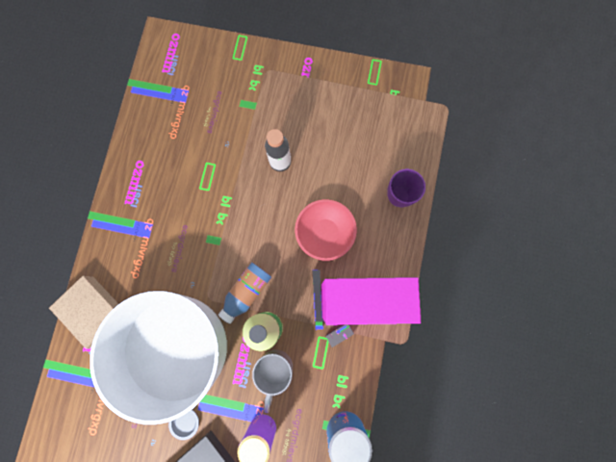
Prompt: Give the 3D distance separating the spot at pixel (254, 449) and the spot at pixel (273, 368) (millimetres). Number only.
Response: 171

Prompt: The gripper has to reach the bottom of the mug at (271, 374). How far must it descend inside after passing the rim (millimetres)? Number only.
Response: 78

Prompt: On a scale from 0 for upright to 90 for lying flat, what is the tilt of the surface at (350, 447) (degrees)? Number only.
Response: 90

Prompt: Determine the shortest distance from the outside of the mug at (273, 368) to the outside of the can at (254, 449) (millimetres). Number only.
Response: 16

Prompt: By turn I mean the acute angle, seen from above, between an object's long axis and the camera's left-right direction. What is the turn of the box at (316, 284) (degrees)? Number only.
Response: 87

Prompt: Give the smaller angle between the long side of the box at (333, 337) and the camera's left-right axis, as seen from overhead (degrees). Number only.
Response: 31

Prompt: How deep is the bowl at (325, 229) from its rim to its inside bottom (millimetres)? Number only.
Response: 34

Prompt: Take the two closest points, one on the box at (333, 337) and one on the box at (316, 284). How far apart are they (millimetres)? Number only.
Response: 17

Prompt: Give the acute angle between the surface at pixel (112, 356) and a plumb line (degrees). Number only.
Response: 4

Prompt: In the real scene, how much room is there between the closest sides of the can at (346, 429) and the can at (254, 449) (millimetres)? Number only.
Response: 100

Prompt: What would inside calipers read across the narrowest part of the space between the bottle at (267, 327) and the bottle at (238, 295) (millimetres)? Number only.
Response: 20

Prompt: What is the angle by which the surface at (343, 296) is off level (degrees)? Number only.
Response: 0

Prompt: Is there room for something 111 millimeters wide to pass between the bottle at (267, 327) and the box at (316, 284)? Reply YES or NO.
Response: NO

